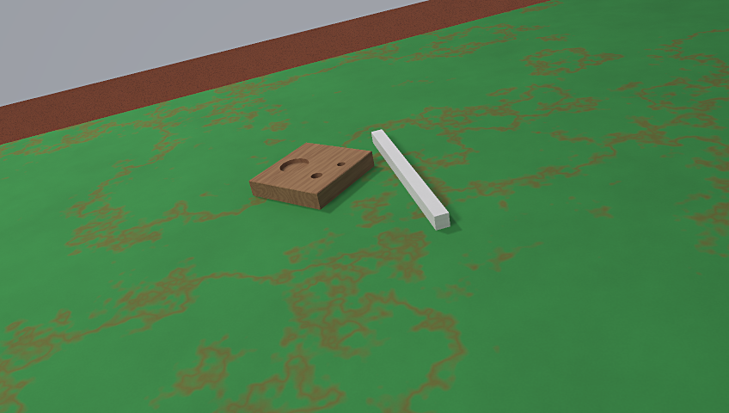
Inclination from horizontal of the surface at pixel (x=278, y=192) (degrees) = 90
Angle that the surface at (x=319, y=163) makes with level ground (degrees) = 0
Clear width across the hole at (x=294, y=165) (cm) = 2.1
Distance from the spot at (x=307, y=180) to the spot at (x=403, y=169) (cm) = 6.4
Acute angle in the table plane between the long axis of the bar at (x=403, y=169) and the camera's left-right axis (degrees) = 76
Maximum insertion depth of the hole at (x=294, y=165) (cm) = 0.3
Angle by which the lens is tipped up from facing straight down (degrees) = 61
